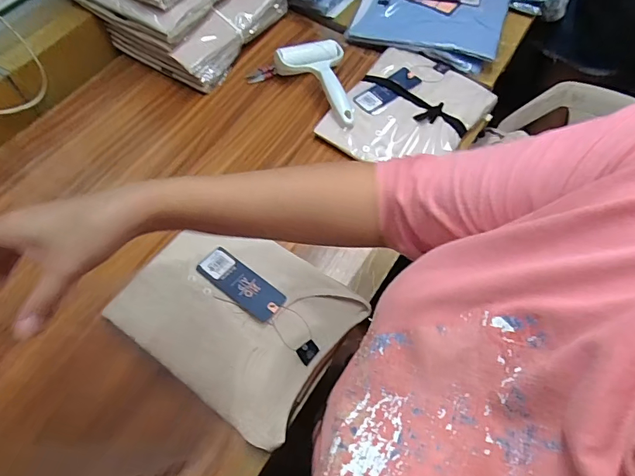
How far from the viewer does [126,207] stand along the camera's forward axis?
0.981ft

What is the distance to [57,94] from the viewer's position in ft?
2.38

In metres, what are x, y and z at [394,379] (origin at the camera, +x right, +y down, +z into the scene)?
(0.047, 0.086, 0.257)

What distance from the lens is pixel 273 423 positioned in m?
0.47

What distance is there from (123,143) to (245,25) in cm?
29.6

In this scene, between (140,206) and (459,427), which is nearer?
(459,427)

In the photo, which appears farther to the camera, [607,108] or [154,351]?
[607,108]

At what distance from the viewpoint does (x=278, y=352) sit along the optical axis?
1.665 ft

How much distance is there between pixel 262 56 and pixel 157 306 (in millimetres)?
498

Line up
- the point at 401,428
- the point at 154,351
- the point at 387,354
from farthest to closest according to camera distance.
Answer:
the point at 154,351
the point at 387,354
the point at 401,428

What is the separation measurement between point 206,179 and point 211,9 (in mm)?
515

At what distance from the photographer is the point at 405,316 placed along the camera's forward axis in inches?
10.35

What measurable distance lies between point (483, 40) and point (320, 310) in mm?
554

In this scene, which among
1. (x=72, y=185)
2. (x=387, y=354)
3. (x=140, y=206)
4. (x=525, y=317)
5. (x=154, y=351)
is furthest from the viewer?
(x=72, y=185)

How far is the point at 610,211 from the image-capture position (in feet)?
0.61

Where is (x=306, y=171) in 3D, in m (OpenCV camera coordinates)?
(-0.009, -0.055, 0.345)

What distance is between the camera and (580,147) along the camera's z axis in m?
0.23

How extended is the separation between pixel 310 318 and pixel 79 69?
1.961 ft

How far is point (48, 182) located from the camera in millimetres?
659

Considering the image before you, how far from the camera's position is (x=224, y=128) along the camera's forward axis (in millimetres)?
708

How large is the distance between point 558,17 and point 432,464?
4.245 ft

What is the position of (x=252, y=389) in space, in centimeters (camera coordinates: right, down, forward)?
(-7.5, 17.6, 48.8)

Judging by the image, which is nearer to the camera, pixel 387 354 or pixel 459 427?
pixel 459 427
